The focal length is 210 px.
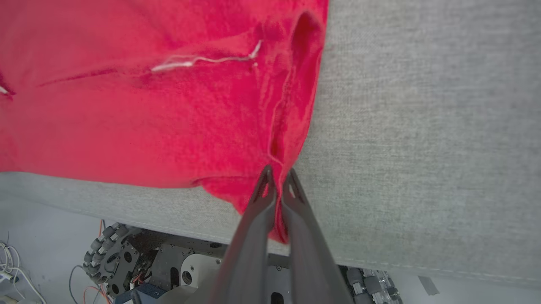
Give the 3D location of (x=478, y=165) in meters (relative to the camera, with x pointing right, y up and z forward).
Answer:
(0.094, -0.007, 0.090)

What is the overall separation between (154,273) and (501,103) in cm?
52.2

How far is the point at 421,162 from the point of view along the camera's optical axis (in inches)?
3.82

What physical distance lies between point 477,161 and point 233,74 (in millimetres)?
123

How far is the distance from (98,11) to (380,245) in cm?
22.0

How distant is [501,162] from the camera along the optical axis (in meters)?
0.087

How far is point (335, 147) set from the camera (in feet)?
0.352

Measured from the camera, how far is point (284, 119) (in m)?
0.100

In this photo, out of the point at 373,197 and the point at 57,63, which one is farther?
the point at 57,63

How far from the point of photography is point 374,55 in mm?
95

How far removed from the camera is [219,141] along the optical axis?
0.120 meters

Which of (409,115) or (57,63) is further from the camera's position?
(57,63)

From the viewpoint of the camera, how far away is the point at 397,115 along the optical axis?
0.317 ft

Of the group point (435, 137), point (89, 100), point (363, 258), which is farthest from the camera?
point (89, 100)

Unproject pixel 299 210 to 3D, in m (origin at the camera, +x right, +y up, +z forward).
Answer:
(0.011, -0.021, 0.075)

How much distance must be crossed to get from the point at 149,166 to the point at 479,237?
19.6 centimetres

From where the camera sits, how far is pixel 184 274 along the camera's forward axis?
364 mm

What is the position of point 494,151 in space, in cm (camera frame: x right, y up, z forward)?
(9.9, -0.1, 8.7)

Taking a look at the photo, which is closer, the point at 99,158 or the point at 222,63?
the point at 222,63

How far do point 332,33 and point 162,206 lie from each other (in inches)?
6.64

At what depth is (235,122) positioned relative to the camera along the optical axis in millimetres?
115

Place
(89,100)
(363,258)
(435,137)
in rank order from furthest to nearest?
1. (89,100)
2. (363,258)
3. (435,137)

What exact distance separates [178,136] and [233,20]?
0.246 feet
